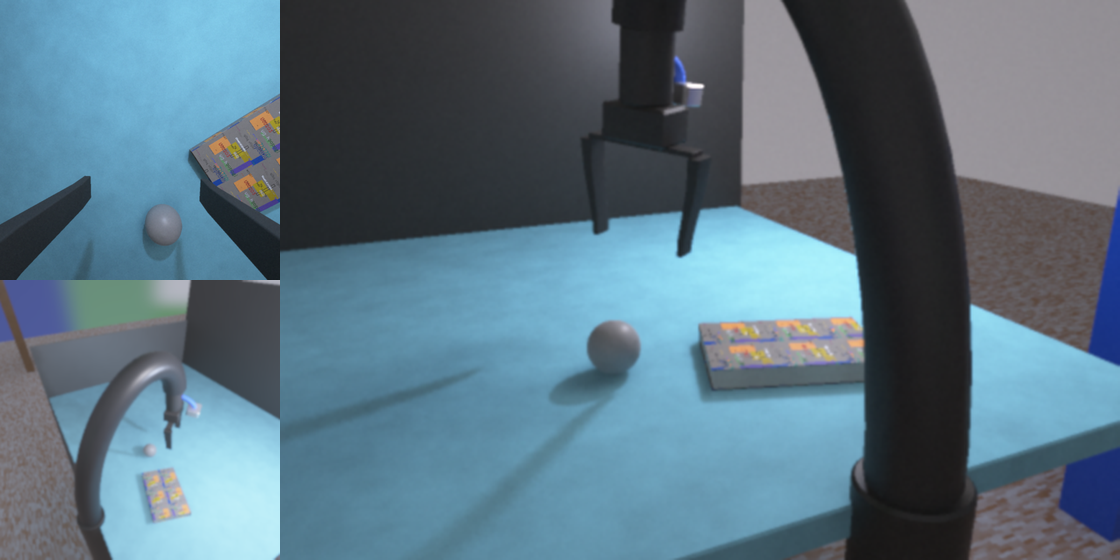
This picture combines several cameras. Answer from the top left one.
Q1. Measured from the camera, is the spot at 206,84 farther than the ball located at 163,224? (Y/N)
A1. Y

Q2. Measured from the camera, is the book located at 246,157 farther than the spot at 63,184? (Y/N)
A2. N

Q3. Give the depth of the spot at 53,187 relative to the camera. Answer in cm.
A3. Approx. 29.8 centimetres

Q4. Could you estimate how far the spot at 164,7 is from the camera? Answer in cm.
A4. Approx. 25.1 centimetres

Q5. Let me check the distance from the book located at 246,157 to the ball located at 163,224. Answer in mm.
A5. Approx. 152 millimetres

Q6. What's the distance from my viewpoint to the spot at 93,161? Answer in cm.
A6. Approx. 28.3 centimetres

